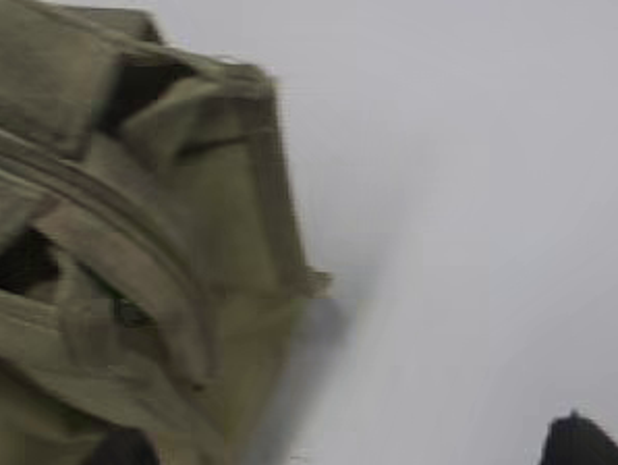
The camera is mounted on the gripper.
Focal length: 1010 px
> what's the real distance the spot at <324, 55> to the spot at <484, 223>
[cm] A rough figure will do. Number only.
12
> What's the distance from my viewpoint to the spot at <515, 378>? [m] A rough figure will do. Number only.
0.41
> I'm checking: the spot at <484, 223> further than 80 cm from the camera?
no
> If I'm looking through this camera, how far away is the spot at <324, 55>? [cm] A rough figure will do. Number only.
51
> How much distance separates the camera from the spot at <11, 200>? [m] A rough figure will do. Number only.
0.26
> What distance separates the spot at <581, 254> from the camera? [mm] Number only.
441
